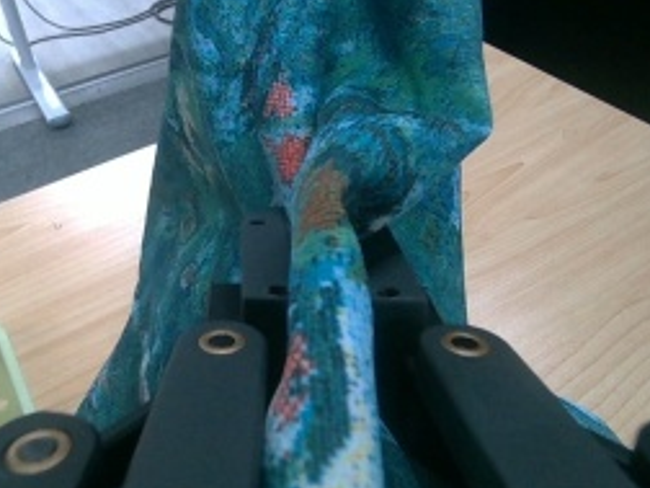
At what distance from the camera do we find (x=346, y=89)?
0.364ft

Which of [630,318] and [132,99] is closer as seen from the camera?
[630,318]

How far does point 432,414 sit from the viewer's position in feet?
0.232

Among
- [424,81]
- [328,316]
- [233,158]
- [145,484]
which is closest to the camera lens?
[145,484]

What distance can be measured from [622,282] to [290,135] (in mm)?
398

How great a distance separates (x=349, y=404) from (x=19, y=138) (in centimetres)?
172.3

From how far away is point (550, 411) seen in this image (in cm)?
6.5

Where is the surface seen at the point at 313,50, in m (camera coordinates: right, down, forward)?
(-0.003, -0.040, 0.116)

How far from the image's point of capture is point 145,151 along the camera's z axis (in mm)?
511

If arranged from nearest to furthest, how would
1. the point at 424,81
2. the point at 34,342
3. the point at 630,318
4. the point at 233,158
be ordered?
the point at 424,81 < the point at 233,158 < the point at 34,342 < the point at 630,318

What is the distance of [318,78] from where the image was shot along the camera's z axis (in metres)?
0.115

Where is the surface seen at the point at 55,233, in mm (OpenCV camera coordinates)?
(-220, -8, 431)

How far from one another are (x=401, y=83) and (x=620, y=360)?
13.81 inches

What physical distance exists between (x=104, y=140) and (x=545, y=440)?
1.623 meters

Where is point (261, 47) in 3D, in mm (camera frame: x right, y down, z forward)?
(-14, -43, 121)

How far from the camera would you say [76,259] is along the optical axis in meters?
0.415

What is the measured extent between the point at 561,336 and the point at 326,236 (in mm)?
361

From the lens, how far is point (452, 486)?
0.067m

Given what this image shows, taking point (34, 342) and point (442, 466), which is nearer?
point (442, 466)

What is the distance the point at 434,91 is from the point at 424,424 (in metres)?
0.058

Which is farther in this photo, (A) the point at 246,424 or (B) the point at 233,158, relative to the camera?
(B) the point at 233,158

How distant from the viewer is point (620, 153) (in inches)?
21.59

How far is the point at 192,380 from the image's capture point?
0.066 meters
